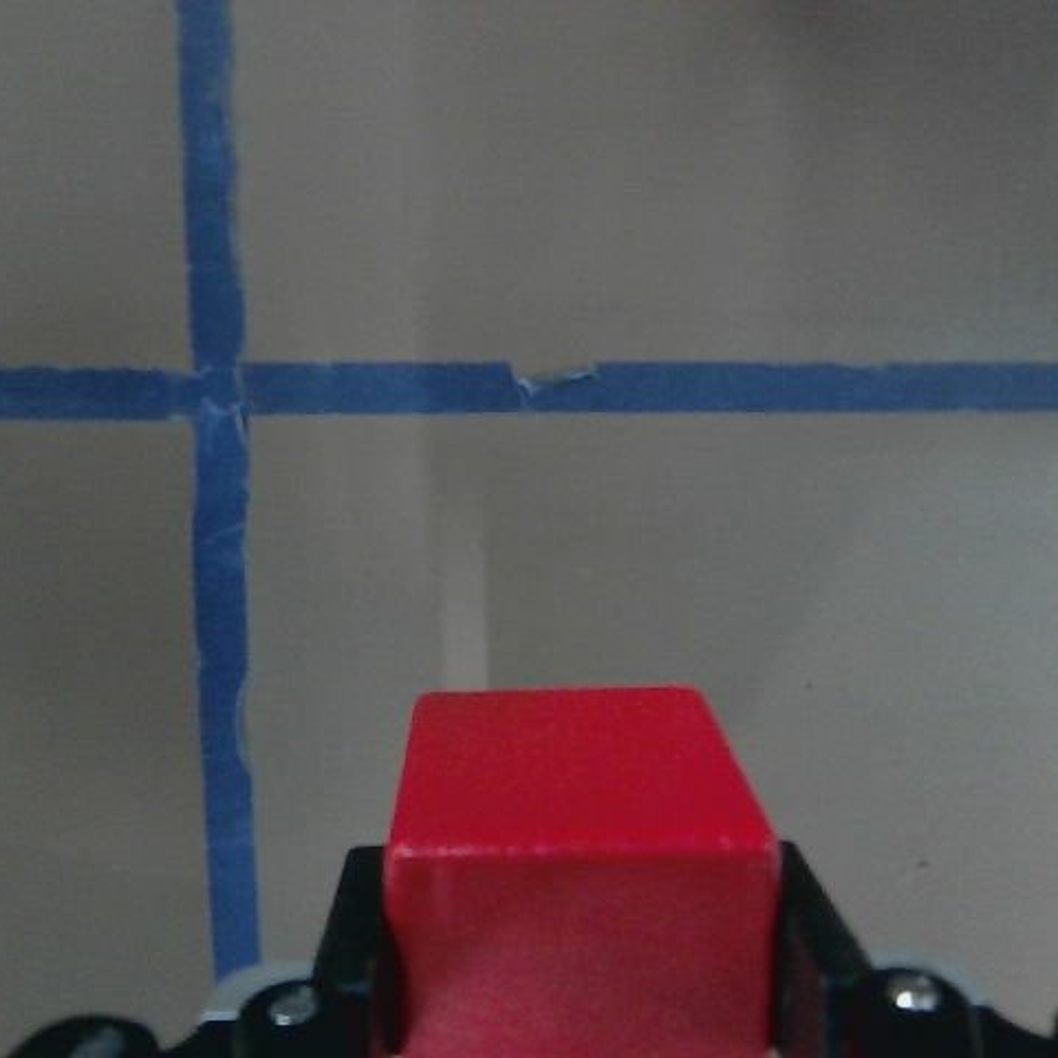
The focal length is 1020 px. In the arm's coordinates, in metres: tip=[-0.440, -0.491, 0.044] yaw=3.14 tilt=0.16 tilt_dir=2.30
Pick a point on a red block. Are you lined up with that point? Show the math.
Red block: at (583, 869)
Going straight down, the gripper lands at: (568, 899)
Gap right in the picture ≈ -0.001 m
Gap up in the picture ≈ 0.017 m
Picture right, in the arm's axes = (cos(yaw), sin(yaw)) = (cos(3.14), sin(3.14)) = (-1.000, 0.002)
Picture up, in the arm's axes = (-sin(yaw), cos(yaw)) = (-0.002, -1.000)
Move = gap right · picture right + gap up · picture up = -0.001 · (-1.000, 0.002) + 0.017 · (-0.002, -1.000) = (0.001, -0.017) m
Goal = tip + move = (-0.440, -0.491) + (0.001, -0.017) = (-0.439, -0.508) m
Distance to move = √(0.001² + (-0.017)²) = 0.017 m
Lined up (within 0.02 m)? 0.017 < 0.02, so yes
